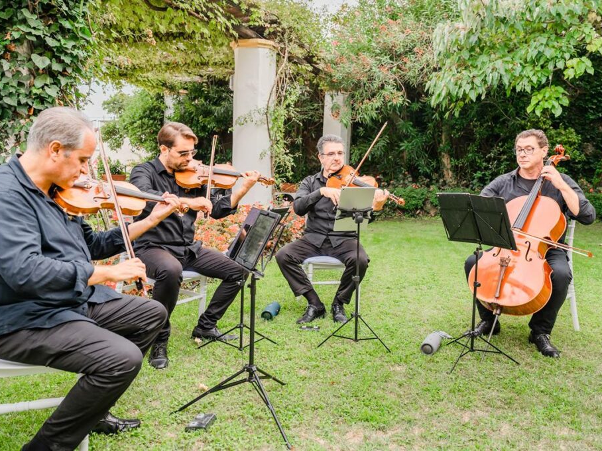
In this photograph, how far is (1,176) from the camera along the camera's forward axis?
1897 millimetres

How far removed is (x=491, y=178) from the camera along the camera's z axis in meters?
10.5

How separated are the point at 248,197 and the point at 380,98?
10.9 ft

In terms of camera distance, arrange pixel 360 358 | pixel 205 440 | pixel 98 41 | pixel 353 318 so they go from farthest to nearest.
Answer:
1. pixel 98 41
2. pixel 353 318
3. pixel 360 358
4. pixel 205 440

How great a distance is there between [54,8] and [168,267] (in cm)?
221

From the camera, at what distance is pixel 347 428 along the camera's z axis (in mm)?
2475

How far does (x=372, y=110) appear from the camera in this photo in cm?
920

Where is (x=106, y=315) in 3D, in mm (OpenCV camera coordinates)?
(-903, 419, 2326)

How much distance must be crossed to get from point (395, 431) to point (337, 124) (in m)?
8.66

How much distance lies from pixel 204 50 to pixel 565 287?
20.6 feet

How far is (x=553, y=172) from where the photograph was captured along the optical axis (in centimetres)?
344

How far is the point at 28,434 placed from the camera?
2.31 metres

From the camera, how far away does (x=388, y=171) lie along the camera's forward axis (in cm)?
1107

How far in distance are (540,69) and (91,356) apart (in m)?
5.40

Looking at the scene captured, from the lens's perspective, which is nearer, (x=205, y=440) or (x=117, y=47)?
(x=205, y=440)

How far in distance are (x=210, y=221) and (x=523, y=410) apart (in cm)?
426

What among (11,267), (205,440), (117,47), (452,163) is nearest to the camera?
(11,267)

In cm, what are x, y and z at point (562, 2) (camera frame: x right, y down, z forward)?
(249, -213, 488)

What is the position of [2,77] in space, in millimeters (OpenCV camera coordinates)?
(-2154, -1071, 3596)

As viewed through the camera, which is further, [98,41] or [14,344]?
[98,41]

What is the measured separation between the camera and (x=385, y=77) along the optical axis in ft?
29.7

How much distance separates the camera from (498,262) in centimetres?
341
